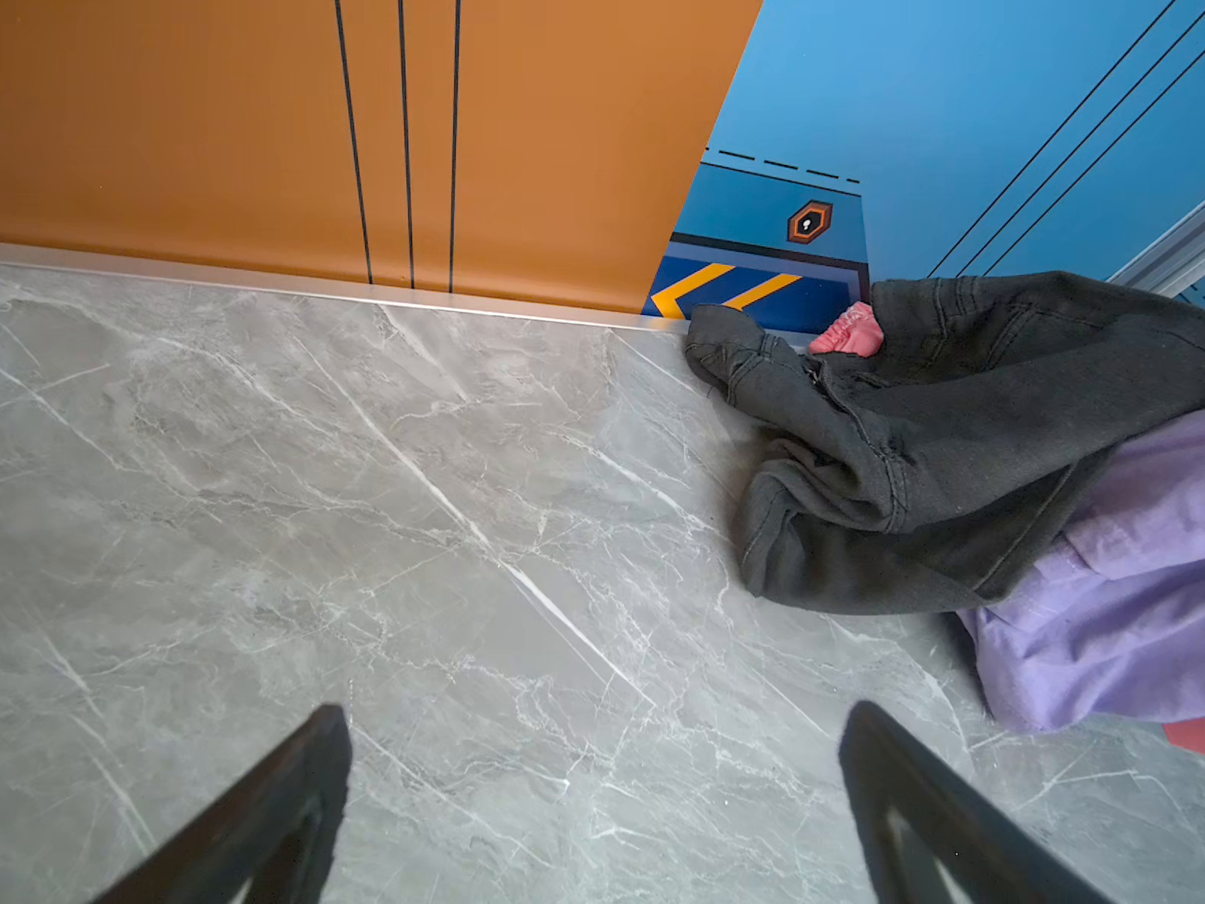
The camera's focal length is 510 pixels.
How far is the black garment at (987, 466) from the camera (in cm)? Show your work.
Physical span ≈ 24.2 cm
Endpoints: (962, 278), (1005, 594)
Apparent span = √((1005 − 962)² + (594 − 278)²) = 319 px
Distance from the camera = focal length × physical span / apparent span = 510 × 24.2 / 319 = 38.7 cm
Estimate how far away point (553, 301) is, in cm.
53.2
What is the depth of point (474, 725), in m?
0.296
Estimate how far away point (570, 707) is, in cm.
31.4
